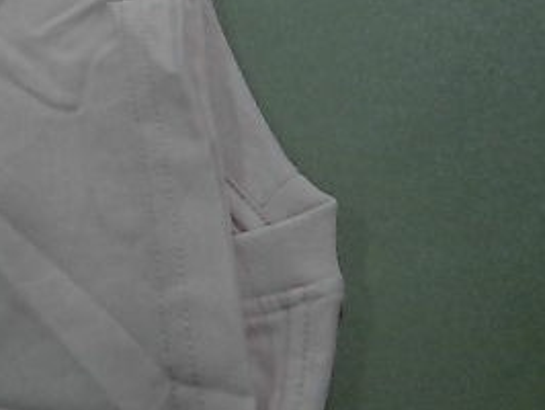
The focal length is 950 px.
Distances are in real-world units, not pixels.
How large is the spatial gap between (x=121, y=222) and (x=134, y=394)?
0.143 ft

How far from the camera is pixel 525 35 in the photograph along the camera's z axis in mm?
255

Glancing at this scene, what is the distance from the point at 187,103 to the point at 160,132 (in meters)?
0.01

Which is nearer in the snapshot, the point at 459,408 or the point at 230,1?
the point at 459,408

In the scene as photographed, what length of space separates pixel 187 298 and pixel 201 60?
66 millimetres

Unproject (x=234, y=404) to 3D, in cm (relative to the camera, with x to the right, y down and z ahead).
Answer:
(-0.9, 4.8, 23.3)

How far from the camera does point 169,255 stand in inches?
9.61

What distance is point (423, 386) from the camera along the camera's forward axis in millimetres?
232

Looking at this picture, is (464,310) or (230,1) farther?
(230,1)

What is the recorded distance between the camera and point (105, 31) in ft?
0.86

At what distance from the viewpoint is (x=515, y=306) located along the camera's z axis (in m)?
0.23

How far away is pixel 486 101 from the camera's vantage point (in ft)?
0.82

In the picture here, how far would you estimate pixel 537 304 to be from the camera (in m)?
0.23

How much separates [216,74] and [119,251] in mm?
55

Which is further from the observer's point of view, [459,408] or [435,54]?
[435,54]

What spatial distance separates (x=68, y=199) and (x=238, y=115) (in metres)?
0.05

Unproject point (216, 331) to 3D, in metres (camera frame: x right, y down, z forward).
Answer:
(-0.014, 0.031, 0.238)

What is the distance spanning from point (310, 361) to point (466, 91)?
8.1 centimetres

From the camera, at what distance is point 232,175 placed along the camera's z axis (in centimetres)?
25.0

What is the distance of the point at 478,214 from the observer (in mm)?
242

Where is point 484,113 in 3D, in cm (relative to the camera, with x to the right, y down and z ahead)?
(5.4, -2.4, 25.0)
